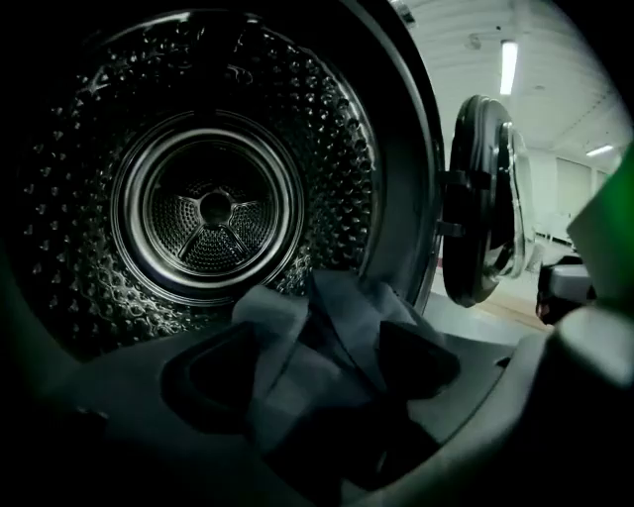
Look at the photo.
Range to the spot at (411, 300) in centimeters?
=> Its depth is about 18.8 cm.
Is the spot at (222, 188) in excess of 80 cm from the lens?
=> No
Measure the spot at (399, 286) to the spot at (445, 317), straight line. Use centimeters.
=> It comes to 55.1 cm.
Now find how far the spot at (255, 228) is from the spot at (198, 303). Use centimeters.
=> Approximately 29.8 cm.
